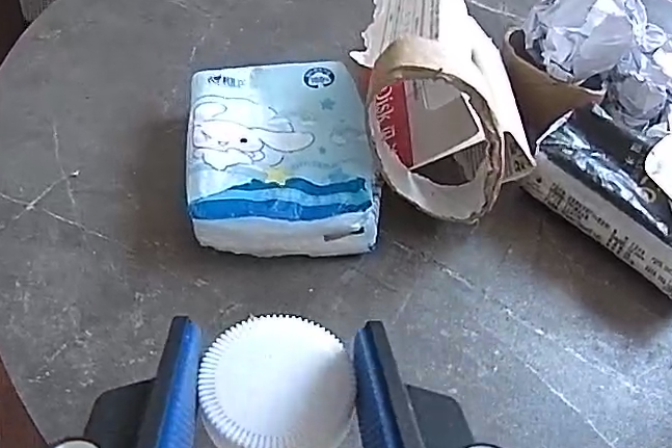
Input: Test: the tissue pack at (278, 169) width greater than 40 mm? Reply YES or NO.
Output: YES
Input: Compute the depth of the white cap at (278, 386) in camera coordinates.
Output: about 116 mm
